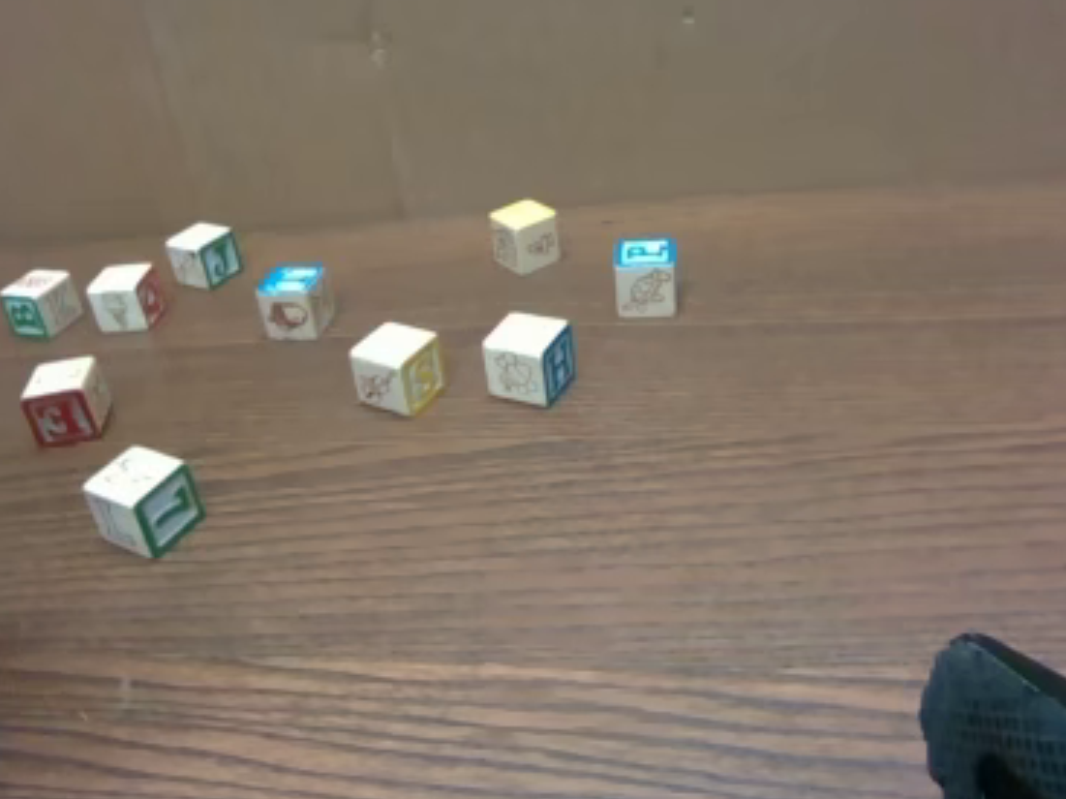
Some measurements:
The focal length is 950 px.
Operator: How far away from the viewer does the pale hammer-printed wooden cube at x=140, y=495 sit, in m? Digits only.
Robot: 0.364
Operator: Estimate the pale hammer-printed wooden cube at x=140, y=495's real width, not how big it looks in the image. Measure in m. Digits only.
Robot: 0.044
